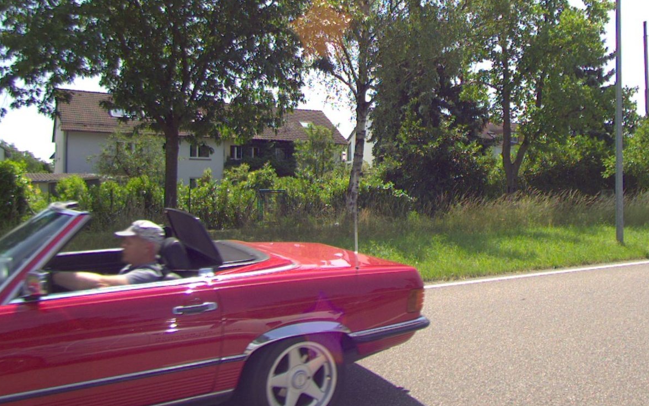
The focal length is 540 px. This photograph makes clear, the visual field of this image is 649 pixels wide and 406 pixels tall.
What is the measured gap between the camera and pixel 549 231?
40.0 feet

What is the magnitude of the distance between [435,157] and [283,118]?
10.2 meters

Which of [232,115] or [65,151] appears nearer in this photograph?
[232,115]

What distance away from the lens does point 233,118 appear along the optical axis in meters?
15.4

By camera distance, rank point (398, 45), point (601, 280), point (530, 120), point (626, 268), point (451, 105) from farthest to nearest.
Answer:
point (451, 105) > point (530, 120) > point (398, 45) > point (626, 268) > point (601, 280)

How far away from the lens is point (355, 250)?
3616mm

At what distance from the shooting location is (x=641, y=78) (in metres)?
29.7

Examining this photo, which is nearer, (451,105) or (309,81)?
(309,81)

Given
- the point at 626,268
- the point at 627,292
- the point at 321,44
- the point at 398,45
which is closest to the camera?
the point at 627,292

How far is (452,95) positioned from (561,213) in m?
12.4

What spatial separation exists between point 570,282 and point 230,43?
319 inches

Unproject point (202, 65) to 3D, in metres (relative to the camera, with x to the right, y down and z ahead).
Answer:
(-3.45, -3.74, 15.25)

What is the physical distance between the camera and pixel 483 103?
2598 cm

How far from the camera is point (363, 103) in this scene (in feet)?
57.4

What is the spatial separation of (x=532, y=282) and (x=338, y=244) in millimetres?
4976

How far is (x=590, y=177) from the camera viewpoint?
27176 millimetres

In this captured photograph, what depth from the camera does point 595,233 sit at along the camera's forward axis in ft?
40.4

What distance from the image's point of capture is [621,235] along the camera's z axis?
38.8ft

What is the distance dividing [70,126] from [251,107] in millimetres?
30355

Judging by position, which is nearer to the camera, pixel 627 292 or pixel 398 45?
pixel 627 292

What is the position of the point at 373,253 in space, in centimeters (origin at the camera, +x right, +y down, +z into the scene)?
(33, 33, 366)

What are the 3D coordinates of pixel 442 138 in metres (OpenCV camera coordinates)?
(5.28, -2.78, 23.98)

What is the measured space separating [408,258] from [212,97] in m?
13.4
